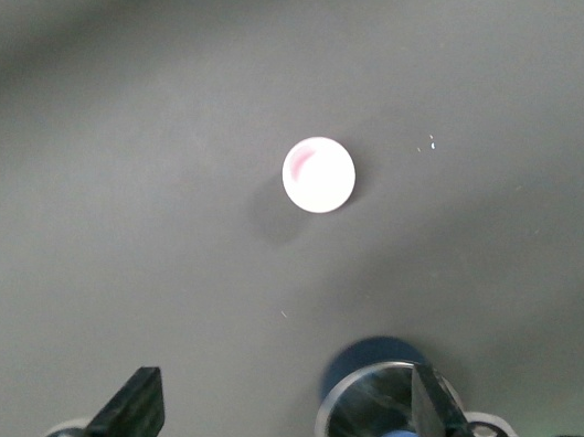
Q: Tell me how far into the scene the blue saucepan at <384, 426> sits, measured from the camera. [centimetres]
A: about 48.2 centimeters
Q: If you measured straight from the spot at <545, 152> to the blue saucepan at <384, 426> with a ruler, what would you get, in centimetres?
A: about 39.6 centimeters
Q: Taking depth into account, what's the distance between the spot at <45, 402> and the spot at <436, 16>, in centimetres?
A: about 69.1 centimeters
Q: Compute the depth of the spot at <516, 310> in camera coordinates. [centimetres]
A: about 55.7 centimeters
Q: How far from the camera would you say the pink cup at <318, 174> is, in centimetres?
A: about 49.4 centimeters
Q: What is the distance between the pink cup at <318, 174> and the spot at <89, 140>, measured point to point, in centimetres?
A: about 27.6 centimeters
